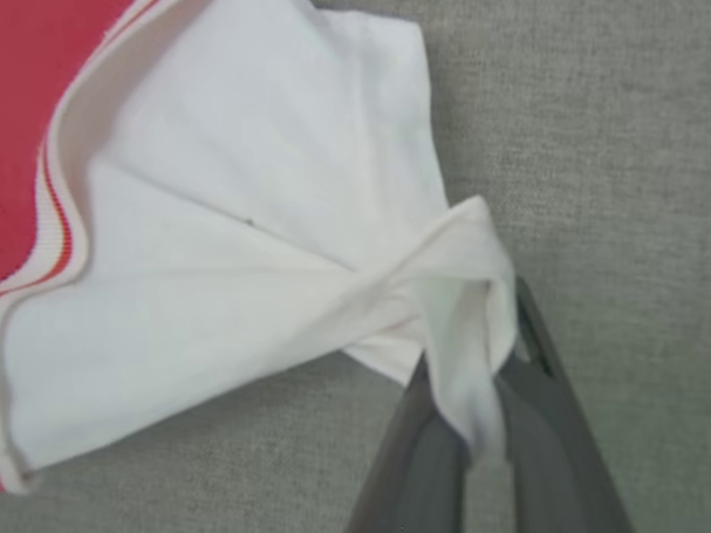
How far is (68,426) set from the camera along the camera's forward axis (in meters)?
0.155

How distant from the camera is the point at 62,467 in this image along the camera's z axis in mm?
163

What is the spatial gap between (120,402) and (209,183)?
0.056 m

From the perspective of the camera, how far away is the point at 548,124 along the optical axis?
0.134 metres

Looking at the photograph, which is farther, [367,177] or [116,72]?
[116,72]

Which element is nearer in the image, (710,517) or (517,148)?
(710,517)

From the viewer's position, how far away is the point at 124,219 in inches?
6.24

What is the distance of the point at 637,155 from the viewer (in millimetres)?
125

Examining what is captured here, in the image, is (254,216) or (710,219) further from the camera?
(254,216)

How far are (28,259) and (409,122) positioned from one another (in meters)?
0.108

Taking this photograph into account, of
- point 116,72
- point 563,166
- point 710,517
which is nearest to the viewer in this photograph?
point 710,517

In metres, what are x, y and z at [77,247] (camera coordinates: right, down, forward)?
(-0.069, -0.005, 0.160)

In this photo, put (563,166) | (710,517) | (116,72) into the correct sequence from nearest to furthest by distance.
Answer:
(710,517), (563,166), (116,72)

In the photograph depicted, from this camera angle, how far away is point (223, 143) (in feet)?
0.497

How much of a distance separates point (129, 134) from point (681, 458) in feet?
0.514

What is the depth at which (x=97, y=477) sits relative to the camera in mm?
159

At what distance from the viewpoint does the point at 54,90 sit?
0.175 meters

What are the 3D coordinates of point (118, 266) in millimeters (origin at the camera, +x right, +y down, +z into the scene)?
(-57, 0, 156)

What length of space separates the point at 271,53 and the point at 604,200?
9.1 centimetres

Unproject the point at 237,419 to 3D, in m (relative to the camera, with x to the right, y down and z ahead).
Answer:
(-0.028, 0.038, 0.150)

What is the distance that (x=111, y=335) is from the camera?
0.152 m

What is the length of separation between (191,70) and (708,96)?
131 mm
